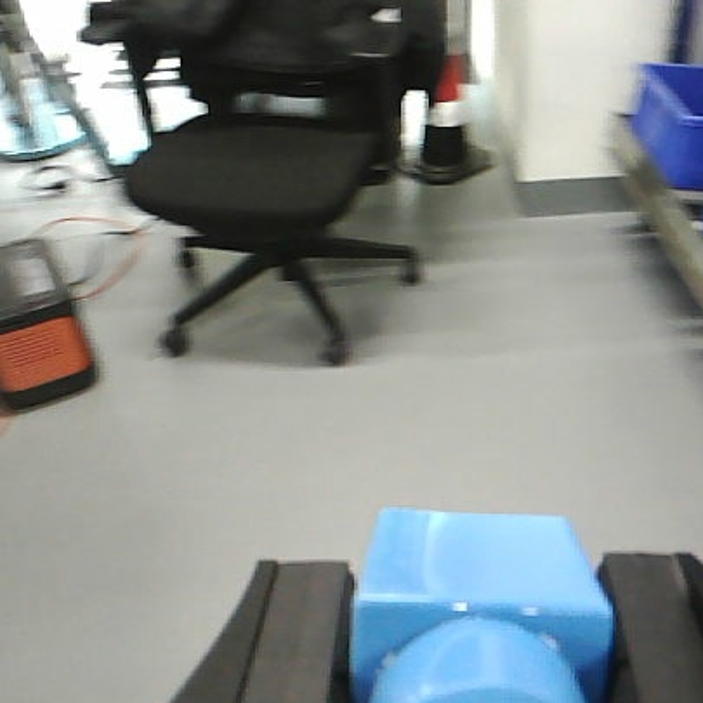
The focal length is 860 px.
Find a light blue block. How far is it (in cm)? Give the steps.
Pixel: (476, 563)
Edges: (354, 611), (610, 611)
Apparent size = 610 − 354 = 256 px
Physical size ≈ 3.0 cm
Distance from the camera = focal length × physical size / apparent size = 860 × 3.0 / 256 = 10.1 cm
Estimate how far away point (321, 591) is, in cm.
10.8
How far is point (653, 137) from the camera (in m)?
1.94
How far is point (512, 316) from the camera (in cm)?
209.1
